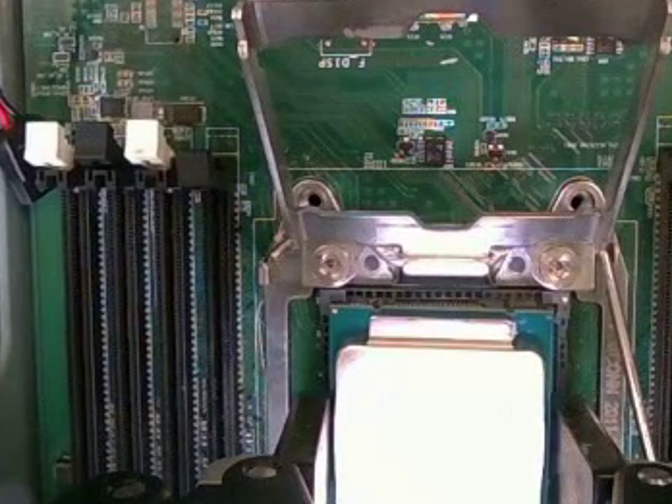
What depth would a depth sensor at the camera report for the spot at pixel (151, 275)?
(a) 17 cm
(b) 10 cm
a
What depth would a depth sensor at the camera report for the spot at pixel (365, 209)?
(a) 32 cm
(b) 4 cm
(c) 8 cm
(d) 16 cm
d
What depth would a depth sensor at the camera report for the spot at pixel (638, 244)?
(a) 16 cm
(b) 9 cm
(c) 3 cm
(d) 5 cm
a
What depth would a depth sensor at the camera report for the spot at pixel (31, 474)?
(a) 9 cm
(b) 5 cm
(c) 18 cm
c
